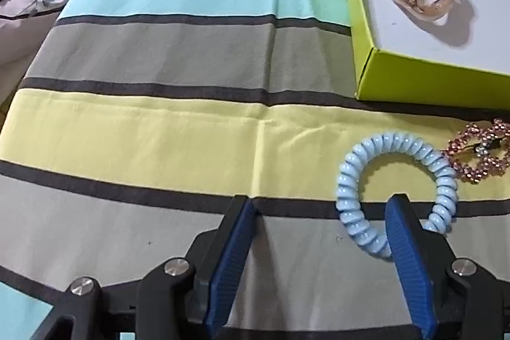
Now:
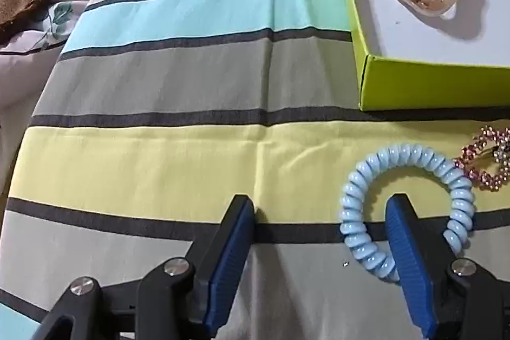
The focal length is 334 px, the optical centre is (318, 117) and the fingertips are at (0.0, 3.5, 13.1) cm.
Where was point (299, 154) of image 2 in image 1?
[298, 134]
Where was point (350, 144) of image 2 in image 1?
[346, 128]
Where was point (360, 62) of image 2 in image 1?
[361, 54]
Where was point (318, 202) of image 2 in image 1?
[315, 180]
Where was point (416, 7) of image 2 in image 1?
[412, 11]
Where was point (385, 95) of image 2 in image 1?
[382, 86]
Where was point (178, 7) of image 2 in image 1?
out of view
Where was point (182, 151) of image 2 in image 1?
[183, 123]
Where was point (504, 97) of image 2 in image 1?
[487, 100]
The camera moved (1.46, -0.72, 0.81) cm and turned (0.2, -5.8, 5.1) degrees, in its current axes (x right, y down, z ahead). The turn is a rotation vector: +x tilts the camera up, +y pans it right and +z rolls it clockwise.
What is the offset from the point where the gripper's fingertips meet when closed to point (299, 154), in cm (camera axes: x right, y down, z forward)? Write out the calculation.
In image 1: (298, 134)
Lens distortion: small
Corrected for the turn = (298, 134) rotated by (-0.2, 5.8, -5.1) degrees = (333, 135)
Disparity in x = 333 - 299 = 34 px
Pixels from centre = 333 - 318 = 15 px
Depth = (focal length * move right - pixels from centre * move ahead) / disparity = (334 * 1.46 - 15 * 0.81) / 34 = (487.64 - 12.15) / 34 = 475.49 / 34 = 14.0 cm
Right of the camera = (x - centre x) * depth / focal length = (299 - 318) * 14.0 / 334 = -0.8 cm
Down from the camera = (y - centre y) * depth / focal length = (154 - 117) * 14.0 / 334 = 1.6 cm
From the fingertips = (right, down, depth) - fingertips = (-0.8, 1.6, 14.0) - (0.0, 3.5, 13.1) = (-0.8, -1.9, 0.9) cm
Would closing now pinch that exact spot? maybe
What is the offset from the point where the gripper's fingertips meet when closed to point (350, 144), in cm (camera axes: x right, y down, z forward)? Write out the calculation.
In image 1: (346, 128)
Lens distortion: small
Corrected for the turn = (346, 128) rotated by (-0.2, 5.8, -5.1) degrees = (381, 125)
Disparity in x = 381 - 350 = 31 px
Pixels from centre = 381 - 318 = 63 px
Depth = (focal length * move right - pixels from centre * move ahead) / disparity = (334 * 1.46 - 63 * 0.81) / 31 = (487.64 - 51.03) / 31 = 436.61 / 31 = 14.1 cm
Right of the camera = (x - centre x) * depth / focal length = (350 - 318) * 14.1 / 334 = 1.4 cm
Down from the camera = (y - centre y) * depth / focal length = (144 - 117) * 14.1 / 334 = 1.1 cm
From the fingertips = (right, down, depth) - fingertips = (1.4, 1.1, 14.1) - (0.0, 3.5, 13.1) = (1.4, -2.4, 1.0) cm
Would closing now pinch that exact spot? no
